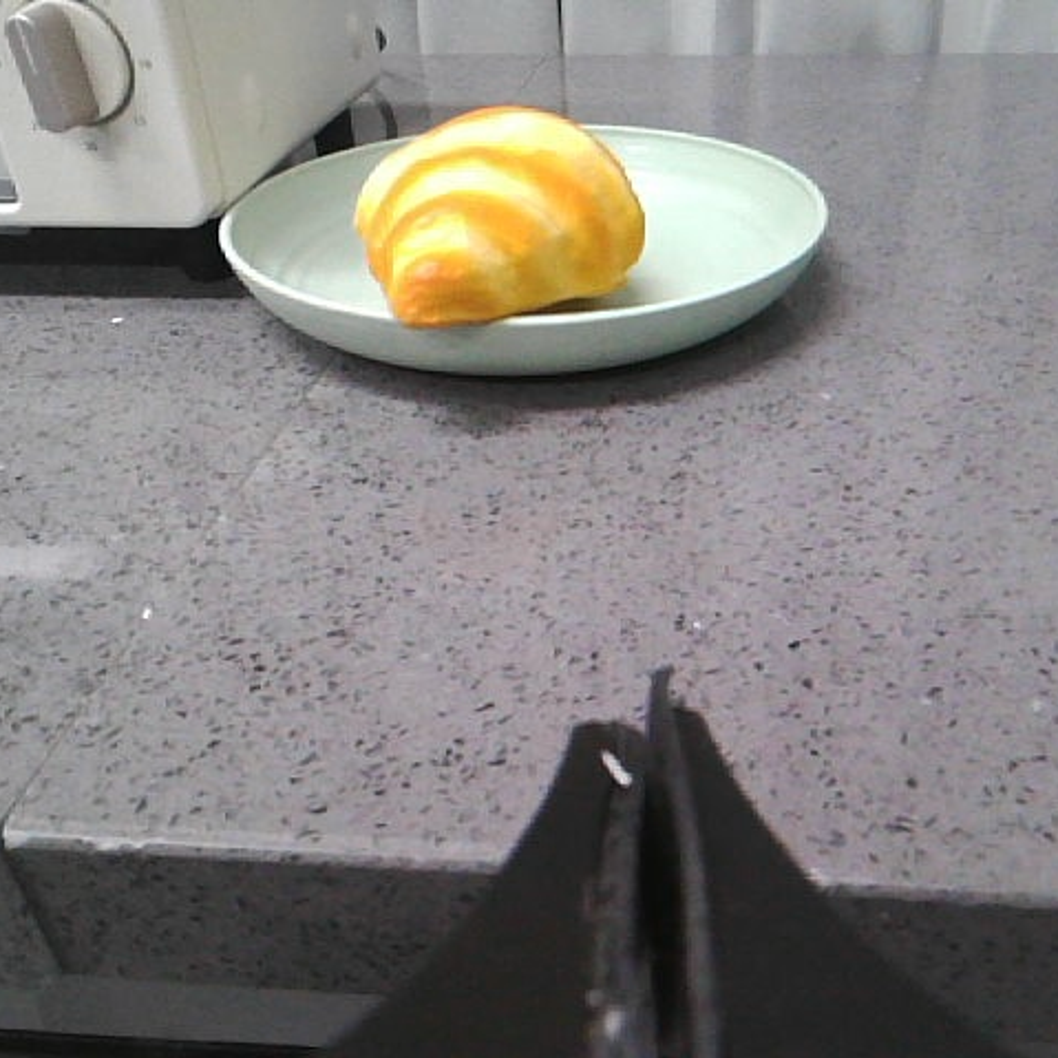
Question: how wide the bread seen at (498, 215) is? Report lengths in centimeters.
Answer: 7.7 cm.

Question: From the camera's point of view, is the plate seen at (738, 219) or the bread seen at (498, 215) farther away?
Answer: The plate.

